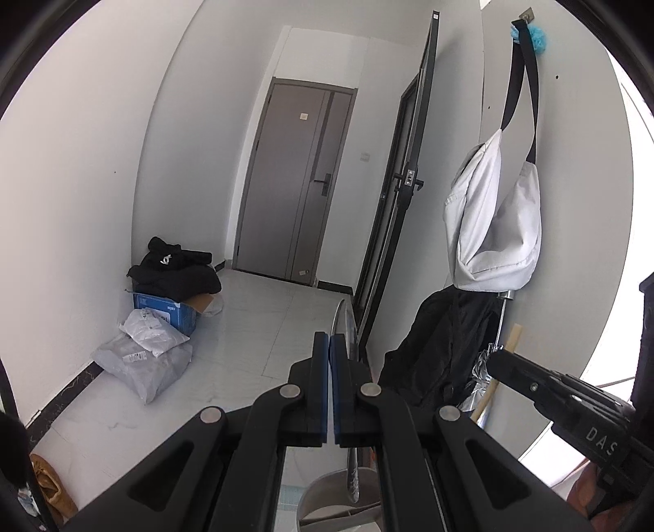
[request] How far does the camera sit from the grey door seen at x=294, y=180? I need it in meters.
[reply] around 2.19 m
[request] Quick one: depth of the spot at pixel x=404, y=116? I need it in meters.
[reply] around 1.70 m
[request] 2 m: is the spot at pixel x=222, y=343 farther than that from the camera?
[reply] no
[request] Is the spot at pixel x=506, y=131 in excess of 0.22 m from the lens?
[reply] yes
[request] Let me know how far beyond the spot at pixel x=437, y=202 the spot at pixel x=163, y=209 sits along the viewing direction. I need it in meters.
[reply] around 0.34 m
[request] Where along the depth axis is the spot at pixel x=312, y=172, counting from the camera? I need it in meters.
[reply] around 2.16 m
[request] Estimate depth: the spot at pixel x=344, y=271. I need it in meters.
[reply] around 2.44 m
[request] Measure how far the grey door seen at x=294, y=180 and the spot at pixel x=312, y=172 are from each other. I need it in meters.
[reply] around 0.18 m
